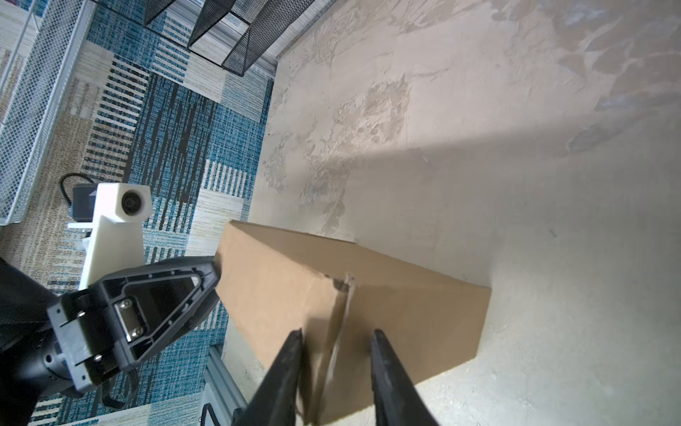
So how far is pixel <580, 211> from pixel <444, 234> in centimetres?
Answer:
8.9 cm
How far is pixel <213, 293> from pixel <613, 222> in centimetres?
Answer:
It comes to 29.3 cm.
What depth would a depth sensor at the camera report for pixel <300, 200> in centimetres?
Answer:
It's roughly 41.4 cm from the lens.
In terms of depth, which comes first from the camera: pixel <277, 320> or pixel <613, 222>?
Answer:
Closer: pixel <277, 320>
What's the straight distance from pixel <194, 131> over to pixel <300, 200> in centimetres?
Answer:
roughly 36.9 cm
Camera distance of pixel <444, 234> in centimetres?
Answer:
Somewhere near 21.6 cm.
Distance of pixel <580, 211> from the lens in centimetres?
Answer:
Close to 15.3 cm.
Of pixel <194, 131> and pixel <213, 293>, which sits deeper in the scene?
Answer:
Pixel <194, 131> sits farther back.
